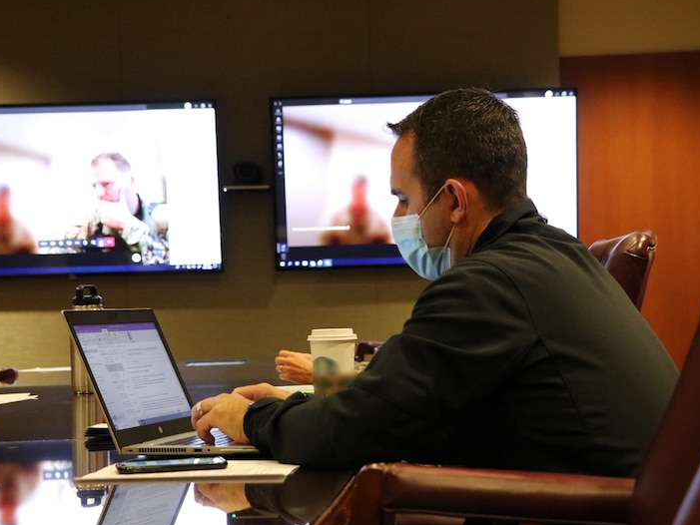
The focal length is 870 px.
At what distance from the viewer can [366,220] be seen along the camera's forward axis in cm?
458

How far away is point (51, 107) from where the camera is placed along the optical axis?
14.8 ft

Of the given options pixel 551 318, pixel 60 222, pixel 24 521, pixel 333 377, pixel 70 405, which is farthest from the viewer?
pixel 60 222

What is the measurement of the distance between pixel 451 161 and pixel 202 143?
3083mm

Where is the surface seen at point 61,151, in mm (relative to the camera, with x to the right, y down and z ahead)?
(-1499, -578, 4513)

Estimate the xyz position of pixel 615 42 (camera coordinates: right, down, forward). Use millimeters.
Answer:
(1475, -1223, 4880)

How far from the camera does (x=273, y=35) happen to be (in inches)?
183

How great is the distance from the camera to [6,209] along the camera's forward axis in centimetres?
451

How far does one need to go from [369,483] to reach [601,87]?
165 inches

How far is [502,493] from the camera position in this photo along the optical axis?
3.65 ft

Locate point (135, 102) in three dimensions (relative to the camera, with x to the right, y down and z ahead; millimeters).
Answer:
(-1114, -832, 4516)

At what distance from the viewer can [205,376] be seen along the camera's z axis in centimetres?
274

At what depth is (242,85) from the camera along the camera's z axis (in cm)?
465

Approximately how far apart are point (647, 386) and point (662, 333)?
12.5 ft

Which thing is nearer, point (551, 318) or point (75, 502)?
point (75, 502)

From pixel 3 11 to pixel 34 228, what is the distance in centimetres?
120

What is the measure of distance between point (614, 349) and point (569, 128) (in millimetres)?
3388

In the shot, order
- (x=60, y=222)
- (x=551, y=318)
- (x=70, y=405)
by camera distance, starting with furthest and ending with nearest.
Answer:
(x=60, y=222) → (x=70, y=405) → (x=551, y=318)

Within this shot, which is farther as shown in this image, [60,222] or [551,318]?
[60,222]

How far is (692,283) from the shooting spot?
4932 millimetres

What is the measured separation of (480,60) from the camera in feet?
15.3

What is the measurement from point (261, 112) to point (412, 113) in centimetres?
306

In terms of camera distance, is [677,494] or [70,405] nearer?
[677,494]
